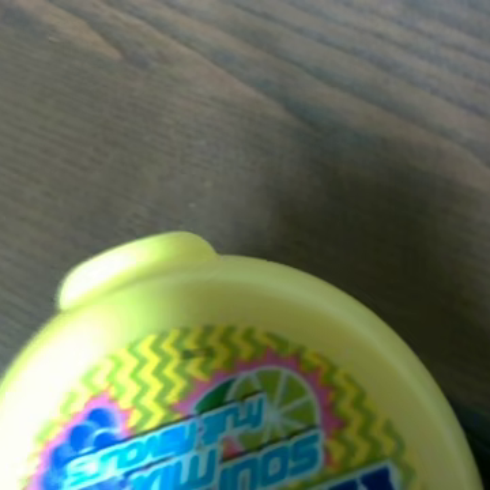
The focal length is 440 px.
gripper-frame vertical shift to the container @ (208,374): 3 centimetres up
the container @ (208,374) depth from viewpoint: 6 centimetres
